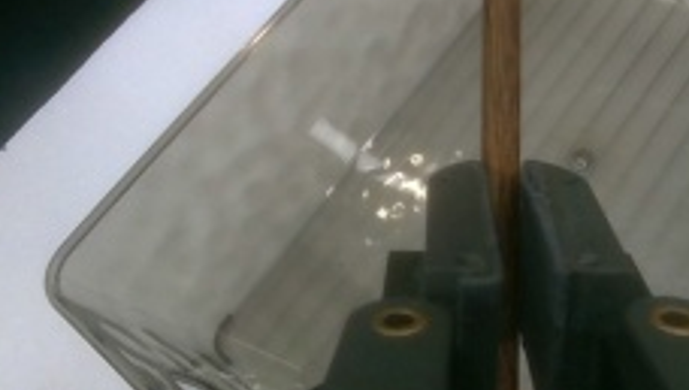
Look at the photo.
Find the real distance, not the image one, between the brown wooden chopstick at (500,4) and the point at (222,258).
a. 15.3 cm
b. 8.7 cm
-> a
Find the depth of the point at (439,119).
a. 24.7 cm
b. 15.1 cm
c. 5.7 cm
d. 9.3 cm
-> a
What's the depth of the brown wooden chopstick at (500,4) in this frame?
a. 10.2 cm
b. 16.4 cm
-> a
Tell me how far into the scene the point at (627,77) sits, measured from the camera.
a. 48.5 cm
b. 22.4 cm
-> b
